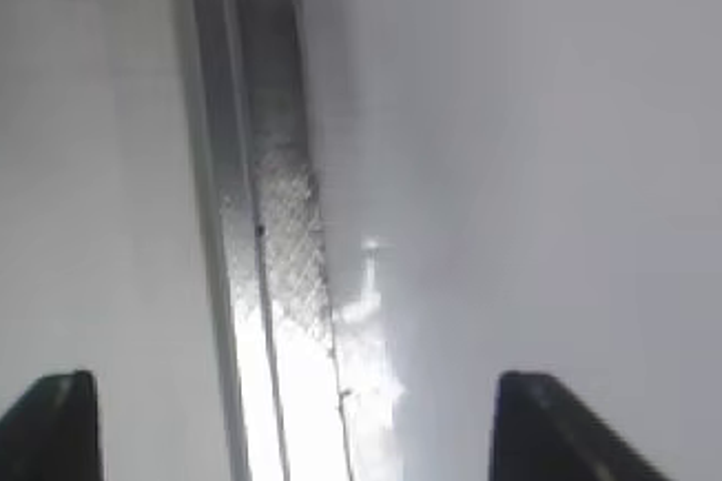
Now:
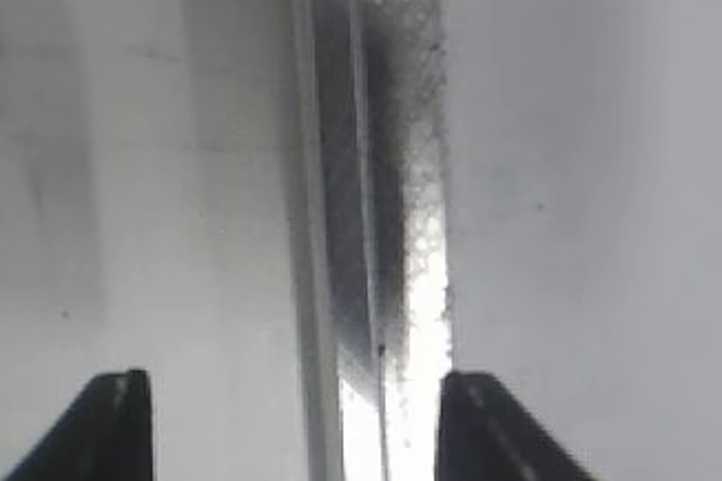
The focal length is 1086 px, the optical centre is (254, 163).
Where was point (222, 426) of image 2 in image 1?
[142, 317]
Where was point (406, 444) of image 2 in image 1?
[297, 326]
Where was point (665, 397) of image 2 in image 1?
[515, 276]
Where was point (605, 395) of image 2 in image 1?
[463, 276]
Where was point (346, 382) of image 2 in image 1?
[244, 274]
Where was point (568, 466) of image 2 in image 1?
on the gripper
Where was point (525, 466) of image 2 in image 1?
on the gripper
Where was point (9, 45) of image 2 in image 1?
out of view
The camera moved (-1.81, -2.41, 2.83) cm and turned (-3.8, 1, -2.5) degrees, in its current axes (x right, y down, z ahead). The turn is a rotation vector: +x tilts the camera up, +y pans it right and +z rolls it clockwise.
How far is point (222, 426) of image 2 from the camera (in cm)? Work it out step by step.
Match in image 1: (142, 317)
Lens distortion: small
Without the rotation = (142, 317) rotated by (3.8, -1, 2.5) degrees = (119, 239)
Shift in y = 239 - 426 = -187 px
Pixels from centre = 239 - 163 = 76 px
Depth = (focal length * move down - pixels from centre * move ahead) / shift = (1086 * (-2.41) - 76 * 2.83) / (-187) = (-2617.26 - 215.08) / (-187) = -2832.34 / (-187) = 15.1 cm
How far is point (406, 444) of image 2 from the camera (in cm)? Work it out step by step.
Match in image 1: (297, 326)
Lens distortion: small
Without the rotation = (297, 326) rotated by (3.8, -1, 2.5) degrees = (272, 254)
Shift in y = 254 - 444 = -190 px
Pixels from centre = 254 - 163 = 91 px
Depth = (focal length * move down - pixels from centre * move ahead) / shift = (1086 * (-2.41) - 91 * 2.83) / (-190) = (-2617.26 - 257.53) / (-190) = -2874.79 / (-190) = 15.1 cm
